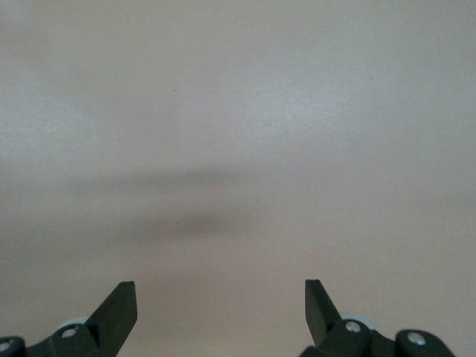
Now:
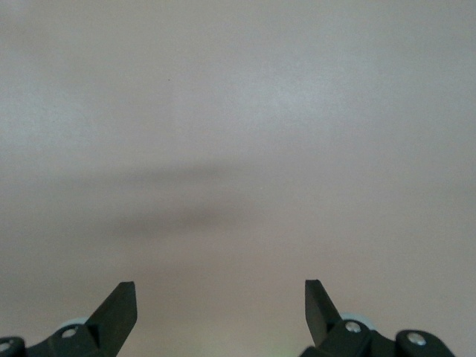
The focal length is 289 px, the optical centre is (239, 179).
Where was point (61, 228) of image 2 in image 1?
[57, 247]
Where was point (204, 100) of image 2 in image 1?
[212, 112]
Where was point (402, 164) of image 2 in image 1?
[426, 183]
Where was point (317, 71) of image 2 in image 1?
[334, 83]
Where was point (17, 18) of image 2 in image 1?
[17, 25]
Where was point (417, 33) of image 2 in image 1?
[443, 42]
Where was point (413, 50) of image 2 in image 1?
[439, 61]
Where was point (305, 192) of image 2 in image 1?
[319, 212]
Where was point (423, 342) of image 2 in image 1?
on the gripper
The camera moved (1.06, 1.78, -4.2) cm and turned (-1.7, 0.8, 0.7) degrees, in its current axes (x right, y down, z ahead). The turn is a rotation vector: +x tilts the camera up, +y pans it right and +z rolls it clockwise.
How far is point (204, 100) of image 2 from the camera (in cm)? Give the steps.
Same point in image 1: (212, 112)
Lens distortion: small
Corrected for the turn = (212, 112) rotated by (1.7, -0.8, -0.7) degrees = (207, 103)
Shift in x = 207 - 204 = 3 px, too small to triangulate
Depth ≈ 57.0 cm
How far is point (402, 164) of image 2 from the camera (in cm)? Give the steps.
Same point in image 1: (426, 183)
Lens distortion: small
Corrected for the turn = (426, 183) rotated by (1.7, -0.8, -0.7) degrees = (420, 172)
Shift in x = 420 - 402 = 18 px
Pixels from centre = 420 - 239 = 181 px
Depth = (focal length × move right - pixels from centre × move ahead) / shift = (289 × 1.06 - 181 × (-4.2)) / 18 = (306.34 - (-760.2)) / 18 = 1066.54 / 18 = 59.3 cm
